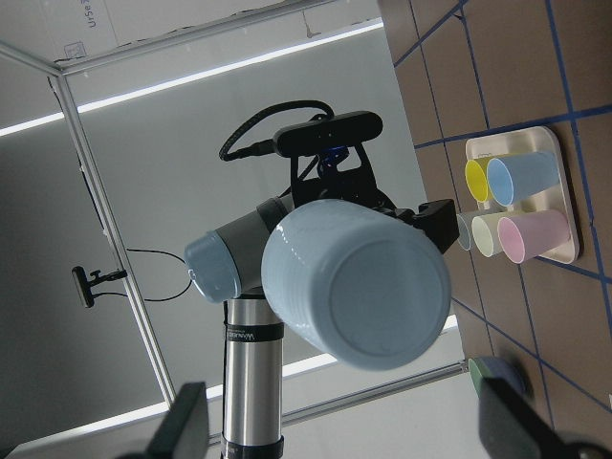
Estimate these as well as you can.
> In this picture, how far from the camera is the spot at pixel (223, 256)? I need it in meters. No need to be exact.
0.47
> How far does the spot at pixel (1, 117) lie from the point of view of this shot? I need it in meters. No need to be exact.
2.21
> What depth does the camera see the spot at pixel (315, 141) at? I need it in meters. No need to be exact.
0.37
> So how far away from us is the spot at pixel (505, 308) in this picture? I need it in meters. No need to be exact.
1.01
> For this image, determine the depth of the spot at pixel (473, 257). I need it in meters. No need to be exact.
1.11
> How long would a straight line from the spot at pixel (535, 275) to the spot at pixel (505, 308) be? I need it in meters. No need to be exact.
0.21
